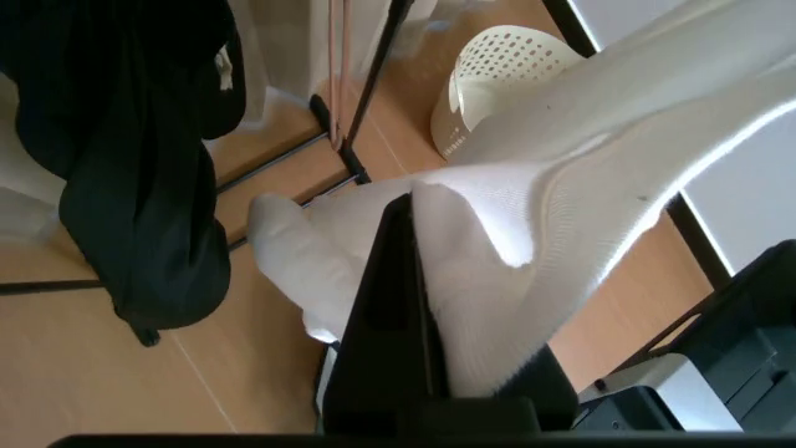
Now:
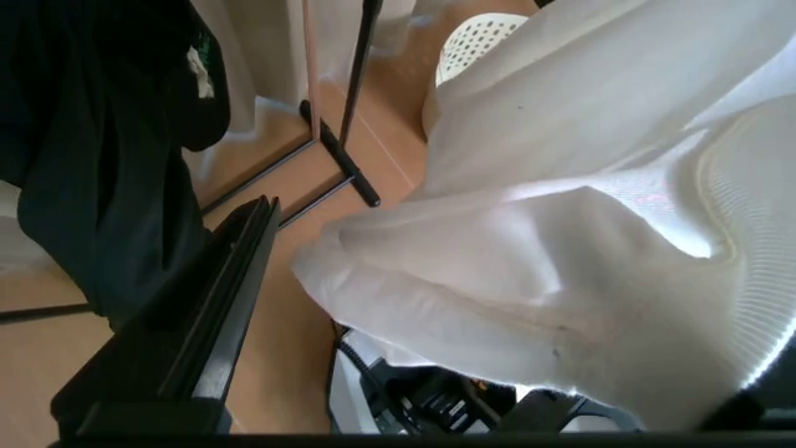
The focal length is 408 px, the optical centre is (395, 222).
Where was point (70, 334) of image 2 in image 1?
[61, 309]
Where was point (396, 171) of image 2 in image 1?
[400, 173]
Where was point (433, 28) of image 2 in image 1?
[449, 33]
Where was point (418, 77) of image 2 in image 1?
[431, 82]
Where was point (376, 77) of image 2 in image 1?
[388, 79]
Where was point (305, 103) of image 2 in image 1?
[315, 98]
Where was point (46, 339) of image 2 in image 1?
[37, 312]
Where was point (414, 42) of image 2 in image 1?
[429, 47]
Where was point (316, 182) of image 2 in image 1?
[320, 177]
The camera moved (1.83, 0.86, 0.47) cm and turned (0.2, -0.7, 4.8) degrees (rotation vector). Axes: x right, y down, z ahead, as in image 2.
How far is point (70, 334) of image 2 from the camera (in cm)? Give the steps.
In image 1: (61, 309)
Lens distortion: small
With the camera's turn undone = (61, 309) rotated by (-0.2, 0.7, -4.8) degrees = (77, 337)
Shift in x = 77 - 70 = 7 px, too small to triangulate
Depth ≈ 109.9 cm
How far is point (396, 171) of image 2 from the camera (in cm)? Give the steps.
In image 1: (400, 173)
Lens distortion: small
With the camera's turn undone = (400, 173) rotated by (-0.2, 0.7, -4.8) degrees = (401, 174)
Shift in x = 401 - 396 = 5 px, too small to triangulate
Depth ≈ 132.4 cm
